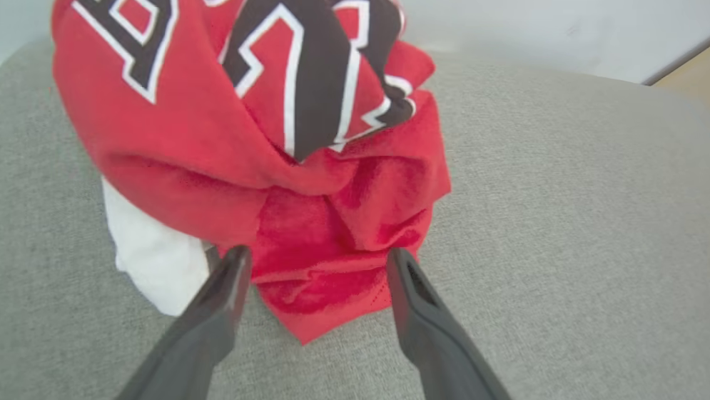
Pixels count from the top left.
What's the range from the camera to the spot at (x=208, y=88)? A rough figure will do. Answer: 9 cm
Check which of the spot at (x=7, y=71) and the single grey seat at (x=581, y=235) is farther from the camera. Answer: the single grey seat at (x=581, y=235)
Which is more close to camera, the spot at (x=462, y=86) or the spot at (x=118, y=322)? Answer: the spot at (x=118, y=322)
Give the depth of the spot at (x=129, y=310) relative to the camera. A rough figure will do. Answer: 14 cm
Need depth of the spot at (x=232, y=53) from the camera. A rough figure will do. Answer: 9 cm
